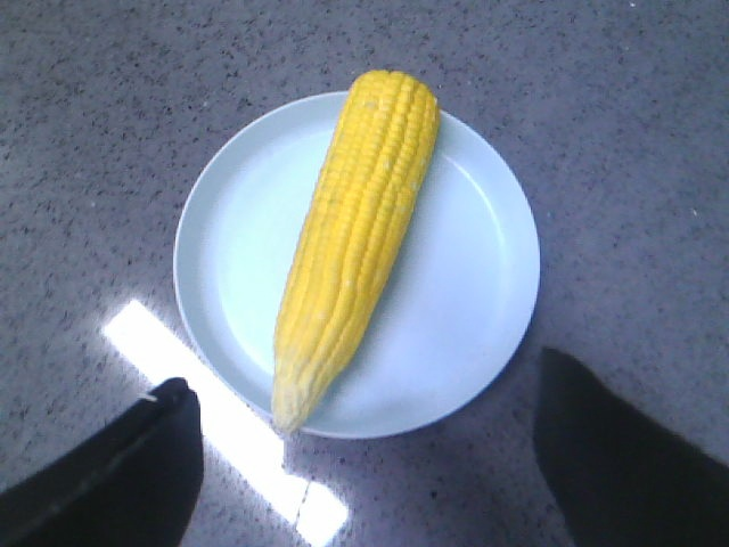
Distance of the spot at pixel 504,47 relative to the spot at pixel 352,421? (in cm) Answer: Approximately 23.3 cm.
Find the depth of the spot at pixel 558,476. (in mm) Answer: Approximately 108 mm.
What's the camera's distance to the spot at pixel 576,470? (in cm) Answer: Approximately 9.9 cm.
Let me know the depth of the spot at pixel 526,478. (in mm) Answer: Approximately 279 mm.
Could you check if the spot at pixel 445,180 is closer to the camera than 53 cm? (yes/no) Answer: Yes.
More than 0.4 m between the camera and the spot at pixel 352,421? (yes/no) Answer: No.
